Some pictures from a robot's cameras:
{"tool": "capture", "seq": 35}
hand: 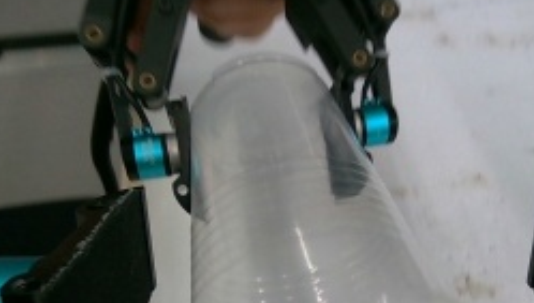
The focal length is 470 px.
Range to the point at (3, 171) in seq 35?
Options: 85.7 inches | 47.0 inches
47.0 inches
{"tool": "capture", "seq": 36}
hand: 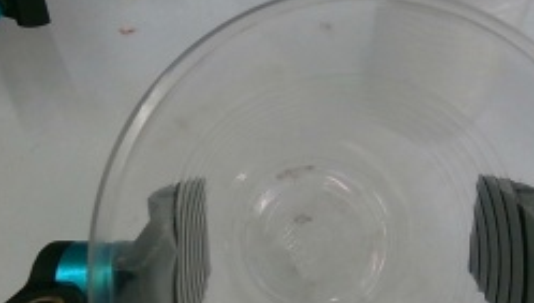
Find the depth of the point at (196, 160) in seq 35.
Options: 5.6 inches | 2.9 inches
5.6 inches
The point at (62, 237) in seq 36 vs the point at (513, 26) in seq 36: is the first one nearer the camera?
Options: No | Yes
No
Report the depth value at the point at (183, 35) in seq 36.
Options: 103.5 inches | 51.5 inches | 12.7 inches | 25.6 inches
12.7 inches
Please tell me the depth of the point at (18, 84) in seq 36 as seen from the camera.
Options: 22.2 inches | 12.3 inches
12.3 inches
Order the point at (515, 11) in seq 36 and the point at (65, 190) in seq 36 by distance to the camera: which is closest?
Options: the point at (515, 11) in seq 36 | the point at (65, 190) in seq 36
the point at (515, 11) in seq 36
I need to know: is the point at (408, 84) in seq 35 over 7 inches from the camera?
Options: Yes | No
Yes
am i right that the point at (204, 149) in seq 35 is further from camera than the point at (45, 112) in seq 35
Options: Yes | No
No
